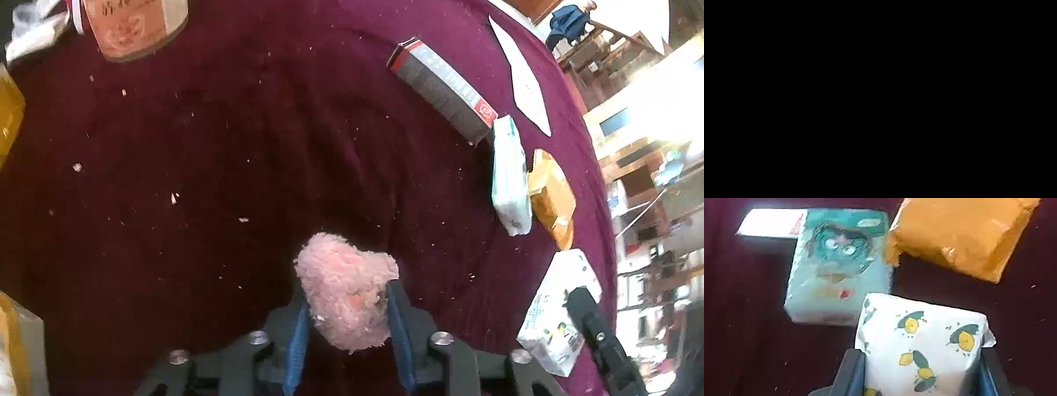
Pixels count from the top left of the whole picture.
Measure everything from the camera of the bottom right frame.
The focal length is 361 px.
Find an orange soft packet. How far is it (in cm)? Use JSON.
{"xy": [963, 231], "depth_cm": 18.4}
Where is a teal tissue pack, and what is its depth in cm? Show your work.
Pixel: (837, 274)
Edges: (791, 264), (891, 270)
Span in the image = √((891 - 791)² + (270 - 264)²) = 100 px
Physical span ≈ 5.7 cm
Depth = focal length × physical span / span in the image = 361 × 5.7 / 100 = 20.6 cm
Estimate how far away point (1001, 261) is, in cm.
17.5
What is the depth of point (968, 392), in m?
0.11
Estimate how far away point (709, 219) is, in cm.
37.6
